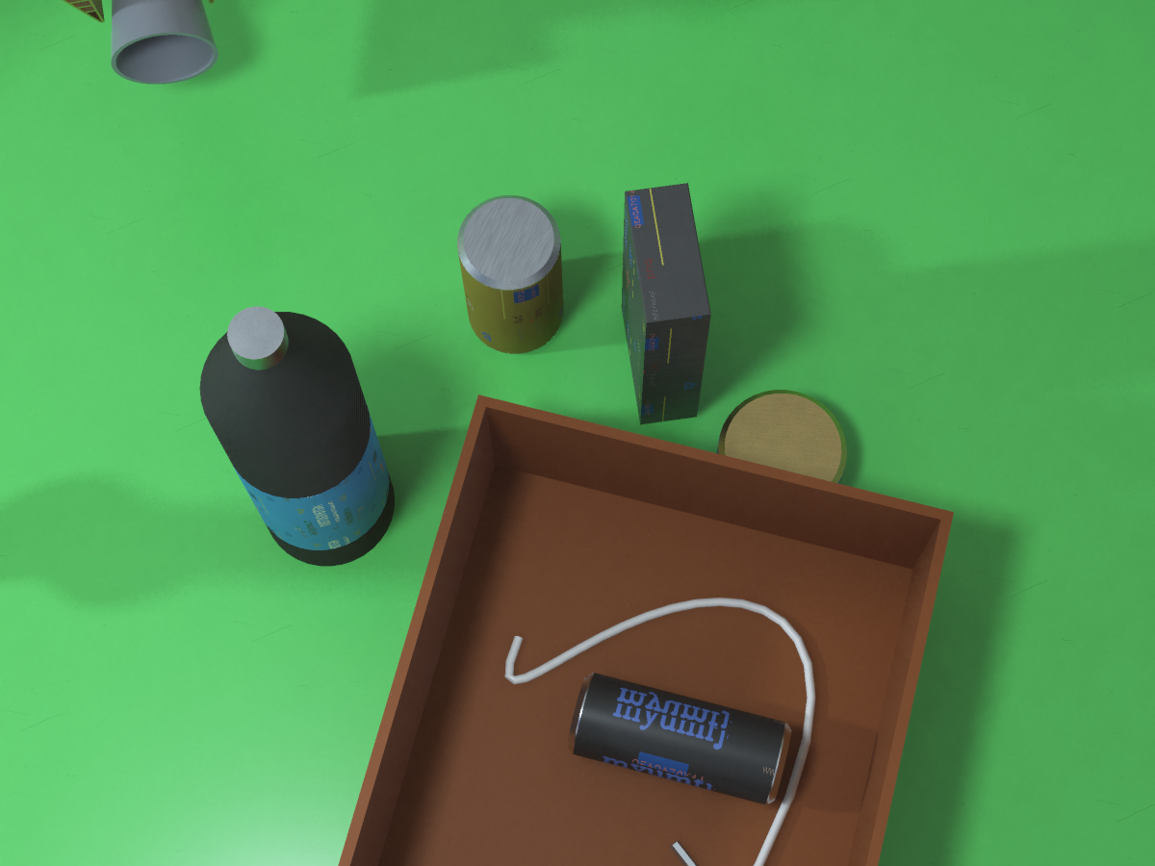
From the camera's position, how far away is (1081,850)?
1.29m

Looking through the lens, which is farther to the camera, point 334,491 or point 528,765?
point 528,765

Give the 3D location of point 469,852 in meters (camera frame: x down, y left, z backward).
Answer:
(0.265, 0.069, -1.292)

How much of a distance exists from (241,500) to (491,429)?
0.623ft

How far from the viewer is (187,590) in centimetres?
135.1

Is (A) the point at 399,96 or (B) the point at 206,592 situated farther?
(A) the point at 399,96

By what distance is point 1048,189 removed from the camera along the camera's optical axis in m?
1.44

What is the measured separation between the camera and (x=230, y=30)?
1486 millimetres

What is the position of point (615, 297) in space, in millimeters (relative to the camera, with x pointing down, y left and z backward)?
(-94, -26, -1416)

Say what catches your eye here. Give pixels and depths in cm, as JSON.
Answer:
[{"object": "can", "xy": [512, 273], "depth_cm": 129.0}]

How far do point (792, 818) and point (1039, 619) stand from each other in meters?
0.21

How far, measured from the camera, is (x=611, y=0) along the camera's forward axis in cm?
149.1

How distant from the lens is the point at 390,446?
4.535 feet

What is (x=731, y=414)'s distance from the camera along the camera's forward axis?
4.442 feet

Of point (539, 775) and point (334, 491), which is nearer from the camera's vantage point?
point (334, 491)

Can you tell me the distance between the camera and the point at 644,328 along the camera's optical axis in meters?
1.23

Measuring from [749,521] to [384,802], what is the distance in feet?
0.99

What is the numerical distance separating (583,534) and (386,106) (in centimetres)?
35.0
